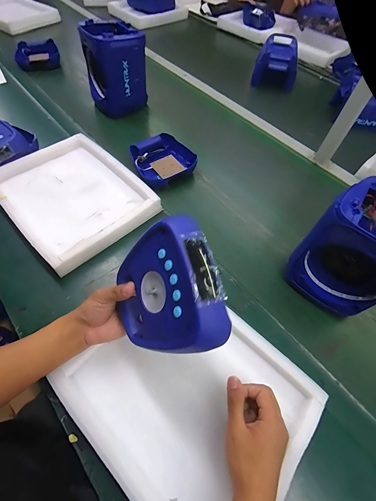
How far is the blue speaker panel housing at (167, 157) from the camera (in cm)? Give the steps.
Edges: (140, 178), (196, 154)
Actual span: about 17.5 cm
Span in the image = sqrt((196 - 140)^2 + (178 - 154)^2) = 61 px
Focal length: about 250 px
Distance = focal length * actual span / span in the image = 250 * 17.5 / 61 = 71.7 cm
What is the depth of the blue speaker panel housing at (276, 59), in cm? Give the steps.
Edges: (283, 34), (283, 91)
Actual span: about 25.0 cm
Span in the image = 91 - 34 = 57 px
Distance = focal length * actual span / span in the image = 250 * 25.0 / 57 = 109.6 cm
